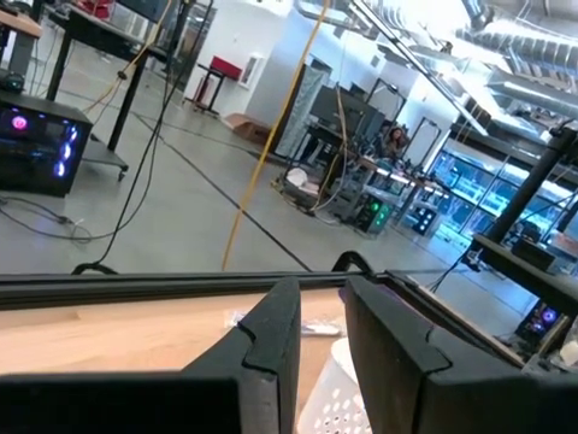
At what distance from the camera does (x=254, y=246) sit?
2.977m

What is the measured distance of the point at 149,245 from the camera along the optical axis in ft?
7.328

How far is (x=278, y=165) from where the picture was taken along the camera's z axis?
6064 millimetres

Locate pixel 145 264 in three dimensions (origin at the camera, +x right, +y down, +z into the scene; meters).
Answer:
(-0.753, 0.249, 2.024)

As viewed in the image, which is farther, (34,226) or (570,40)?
(570,40)

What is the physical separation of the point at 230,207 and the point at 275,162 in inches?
107.90

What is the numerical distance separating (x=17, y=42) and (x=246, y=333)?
8.723ft

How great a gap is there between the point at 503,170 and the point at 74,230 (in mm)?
4863

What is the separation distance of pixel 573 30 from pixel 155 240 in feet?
13.669

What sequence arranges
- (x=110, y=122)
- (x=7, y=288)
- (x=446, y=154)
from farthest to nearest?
(x=446, y=154)
(x=110, y=122)
(x=7, y=288)

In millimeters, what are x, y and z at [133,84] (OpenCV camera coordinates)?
(-1118, -944, 2775)

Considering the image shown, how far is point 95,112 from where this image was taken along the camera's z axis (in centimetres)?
345.6

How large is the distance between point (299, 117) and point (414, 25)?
1.877 metres

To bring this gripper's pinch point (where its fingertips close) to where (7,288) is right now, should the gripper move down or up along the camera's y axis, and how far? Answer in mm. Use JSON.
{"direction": "down", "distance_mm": 36}

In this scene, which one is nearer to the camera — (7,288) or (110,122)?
(7,288)

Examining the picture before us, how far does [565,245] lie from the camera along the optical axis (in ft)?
3.342

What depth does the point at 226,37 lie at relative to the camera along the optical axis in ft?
20.031

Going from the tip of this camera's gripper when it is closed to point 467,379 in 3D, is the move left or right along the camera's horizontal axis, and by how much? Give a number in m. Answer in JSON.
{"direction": "right", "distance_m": 0.017}

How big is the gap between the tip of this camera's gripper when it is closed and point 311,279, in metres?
0.502

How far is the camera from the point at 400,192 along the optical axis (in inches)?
206.53

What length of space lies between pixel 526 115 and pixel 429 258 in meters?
2.064

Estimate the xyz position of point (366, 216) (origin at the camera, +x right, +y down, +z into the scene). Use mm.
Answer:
(990, -5, 5005)

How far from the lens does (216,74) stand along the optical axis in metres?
6.143

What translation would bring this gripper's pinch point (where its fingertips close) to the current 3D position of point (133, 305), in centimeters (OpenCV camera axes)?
(-16.0, 6.6, 26.4)

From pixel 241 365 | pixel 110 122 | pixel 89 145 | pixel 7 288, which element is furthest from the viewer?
pixel 110 122

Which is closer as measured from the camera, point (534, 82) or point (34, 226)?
point (34, 226)

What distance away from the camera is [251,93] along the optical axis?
616.0 cm
